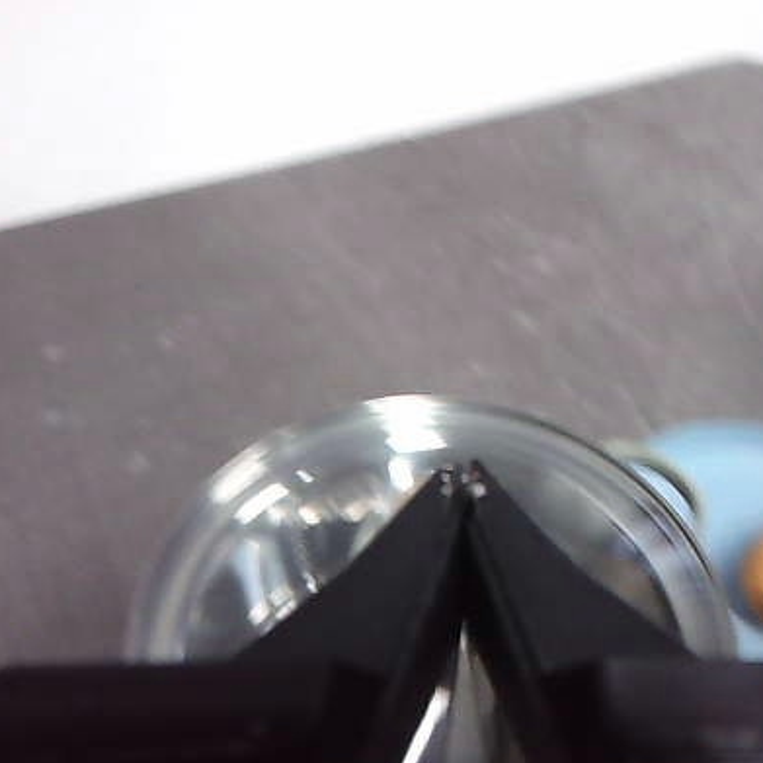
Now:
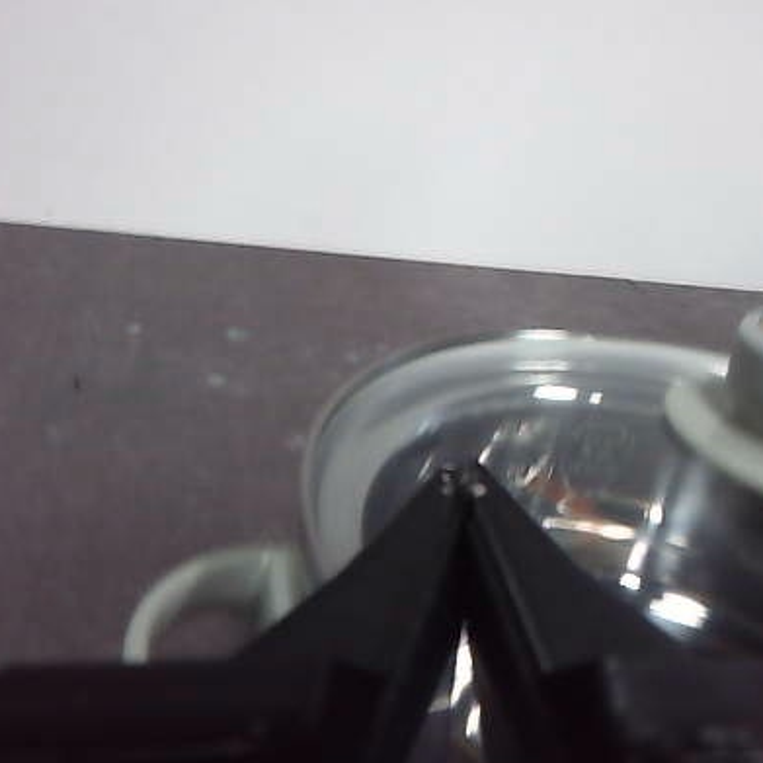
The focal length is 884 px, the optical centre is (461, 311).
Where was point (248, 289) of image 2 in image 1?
[51, 288]
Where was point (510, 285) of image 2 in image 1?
[295, 188]
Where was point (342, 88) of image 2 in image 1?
[70, 56]
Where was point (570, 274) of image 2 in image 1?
[350, 148]
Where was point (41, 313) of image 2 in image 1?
out of view
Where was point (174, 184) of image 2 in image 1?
out of view
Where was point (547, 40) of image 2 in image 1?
out of view
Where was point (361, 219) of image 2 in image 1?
[135, 165]
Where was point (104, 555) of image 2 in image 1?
[19, 635]
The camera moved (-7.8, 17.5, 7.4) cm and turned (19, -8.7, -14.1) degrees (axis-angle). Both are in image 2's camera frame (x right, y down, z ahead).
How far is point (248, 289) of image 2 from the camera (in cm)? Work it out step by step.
In image 1: (51, 288)
Lens distortion: small
Corrected for the turn = (51, 288) rotated by (-19, 8.7, 14.1) degrees = (177, 497)
Shift in y = 497 - 289 = 208 px
Pixels from centre = 497 - 311 = 186 px
Depth = (focal length × move down - pixels from centre × move ahead) / shift = (884 × 17.5 - 186 × 7.4) / 208 = (15470 - 1376.4) / 208 = 14093.6 / 208 = 67.8 cm
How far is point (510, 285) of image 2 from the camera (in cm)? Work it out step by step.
In image 1: (295, 188)
Lens distortion: small
Corrected for the turn = (295, 188) rotated by (-19, 8.7, 14.1) degrees = (429, 461)
Shift in y = 461 - 285 = 176 px
Pixels from centre = 461 - 311 = 150 px
Depth = (focal length × move down - pixels from centre × move ahead) / shift = (884 × 17.5 - 150 × 7.4) / 176 = (15470 - 1110) / 176 = 14360 / 176 = 81.6 cm
